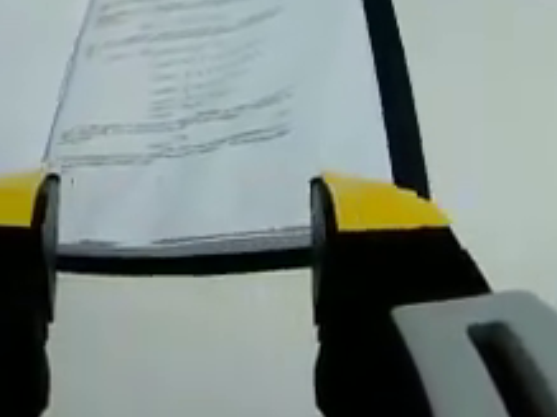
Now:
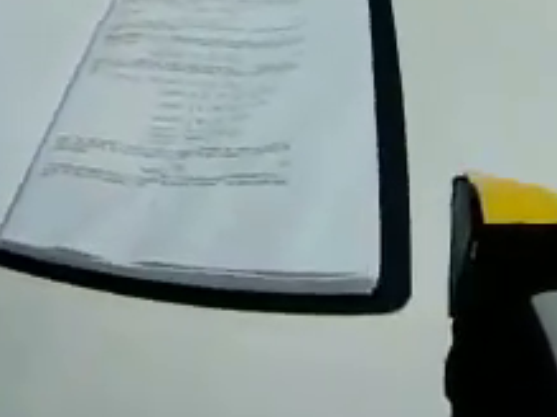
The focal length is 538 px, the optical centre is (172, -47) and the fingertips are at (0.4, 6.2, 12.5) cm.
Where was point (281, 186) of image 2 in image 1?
[283, 137]
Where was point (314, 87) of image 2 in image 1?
[303, 28]
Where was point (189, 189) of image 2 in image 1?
[193, 157]
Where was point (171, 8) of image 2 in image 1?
out of view
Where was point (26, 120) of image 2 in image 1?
[32, 121]
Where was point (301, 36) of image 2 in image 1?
out of view
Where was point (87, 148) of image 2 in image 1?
[92, 136]
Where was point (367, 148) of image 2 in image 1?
[366, 77]
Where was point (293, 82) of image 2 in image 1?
[283, 27]
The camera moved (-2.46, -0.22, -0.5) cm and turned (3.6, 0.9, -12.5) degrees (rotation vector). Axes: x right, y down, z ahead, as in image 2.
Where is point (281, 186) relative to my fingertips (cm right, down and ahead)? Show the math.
Match in image 1: (283, 137)
Lens distortion: too large to triangulate
Depth by eye: about 23.2 cm
Right of the camera: about 5.1 cm
Down from the camera: about 11.0 cm
Offset = (right, down, depth) - fingertips = (5.1, 11.0, 23.2) - (0.4, 6.2, 12.5) = (4.7, 4.8, 10.7) cm
Would closing now pinch that exact spot? no
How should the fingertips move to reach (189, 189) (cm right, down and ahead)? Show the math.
Match in image 1: (193, 157)
Lens distortion: large, but it has little effect on this depth
With the camera's turn undone = (193, 157) rotated by (-3.6, -0.9, 12.5) degrees = (135, 195)
Disparity in x = 135 - 189 = -54 px
Pixels from centre = 135 - 172 = -37 px
Depth = (focal length * move right - pixels from centre * move ahead) / disparity = (538 * (-2.46) - (-37) * (-0.5)) / (-54) = (-1323.48 - 18.5) / (-54) = -1341.98 / (-54) = 24.9 cm
Right of the camera: about 0.8 cm
Down from the camera: about 11.7 cm
Offset = (right, down, depth) - fingertips = (0.8, 11.7, 24.9) - (0.4, 6.2, 12.5) = (0.4, 5.5, 12.4) cm
Would closing now pinch that exact spot? no
